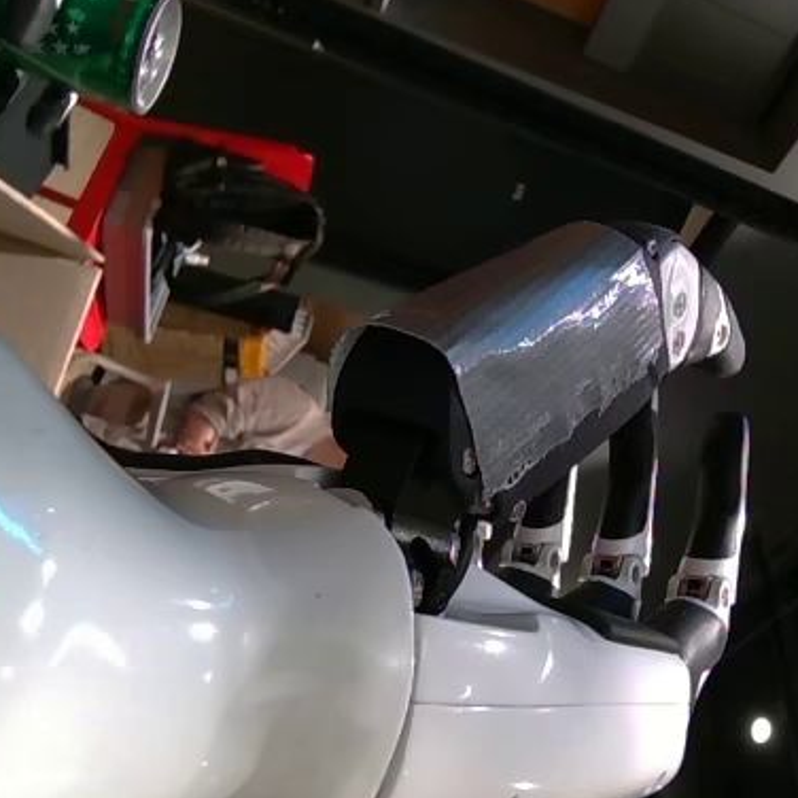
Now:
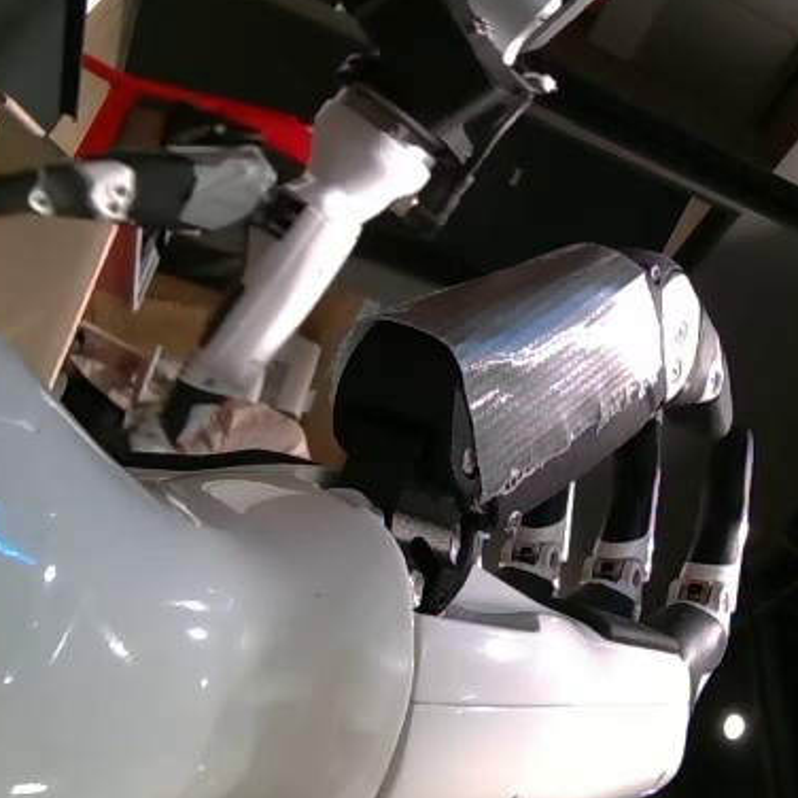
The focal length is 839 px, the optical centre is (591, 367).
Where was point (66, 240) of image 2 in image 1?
[55, 285]
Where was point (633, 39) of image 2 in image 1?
[627, 50]
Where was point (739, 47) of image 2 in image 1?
[733, 53]
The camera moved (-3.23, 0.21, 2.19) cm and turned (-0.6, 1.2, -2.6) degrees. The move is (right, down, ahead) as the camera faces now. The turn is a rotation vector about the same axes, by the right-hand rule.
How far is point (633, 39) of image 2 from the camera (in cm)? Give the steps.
Same point in image 1: (627, 50)
Lens distortion: small
Corrected for the turn = (627, 50) rotated by (0.6, -1.2, 2.6) degrees = (624, 42)
Disparity in x = 624 - 633 = -9 px, too small to triangulate
Depth by eye ≈ 302.3 cm
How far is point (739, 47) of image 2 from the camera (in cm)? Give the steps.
Same point in image 1: (733, 53)
Lens distortion: small
Corrected for the turn = (733, 53) rotated by (0.6, -1.2, 2.6) degrees = (730, 50)
Disparity in x = 730 - 739 = -9 px, too small to triangulate
Depth by eye ≈ 302.7 cm
